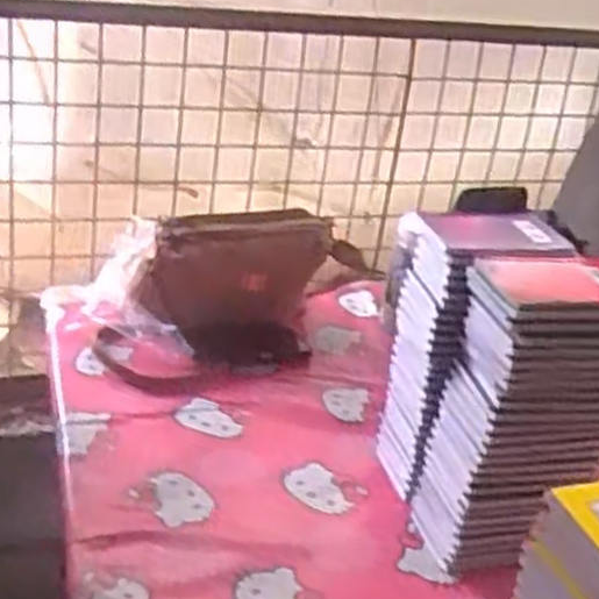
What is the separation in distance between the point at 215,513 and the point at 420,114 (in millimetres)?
684

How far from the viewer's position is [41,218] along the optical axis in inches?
47.19

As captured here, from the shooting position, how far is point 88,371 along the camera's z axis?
1.064m

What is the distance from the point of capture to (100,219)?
1218 millimetres

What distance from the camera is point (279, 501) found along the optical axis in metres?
0.921

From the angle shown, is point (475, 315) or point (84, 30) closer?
point (475, 315)

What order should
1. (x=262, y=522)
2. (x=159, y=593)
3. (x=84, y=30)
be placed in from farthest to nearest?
(x=84, y=30) → (x=262, y=522) → (x=159, y=593)

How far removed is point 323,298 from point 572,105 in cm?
49.3

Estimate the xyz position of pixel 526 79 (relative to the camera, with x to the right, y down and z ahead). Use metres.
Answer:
(0.340, -0.330, 1.350)

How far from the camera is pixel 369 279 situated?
1361mm

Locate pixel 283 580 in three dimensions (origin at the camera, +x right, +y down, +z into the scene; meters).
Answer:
(-0.015, 0.251, 0.817)

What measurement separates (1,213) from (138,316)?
0.775 feet

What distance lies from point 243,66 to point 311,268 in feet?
0.927

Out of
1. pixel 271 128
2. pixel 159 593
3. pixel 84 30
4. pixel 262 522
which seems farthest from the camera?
pixel 271 128

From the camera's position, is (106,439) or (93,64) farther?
(93,64)

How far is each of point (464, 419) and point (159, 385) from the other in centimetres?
37.6

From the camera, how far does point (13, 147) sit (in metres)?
1.135

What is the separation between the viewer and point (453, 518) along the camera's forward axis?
0.857 m

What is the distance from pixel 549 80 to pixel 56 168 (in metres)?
0.741

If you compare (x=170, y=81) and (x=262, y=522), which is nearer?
(x=262, y=522)

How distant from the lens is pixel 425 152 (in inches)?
52.87

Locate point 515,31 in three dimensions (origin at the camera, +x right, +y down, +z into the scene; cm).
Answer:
(31.4, -38.8, 130.3)

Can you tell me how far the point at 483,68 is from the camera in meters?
1.310
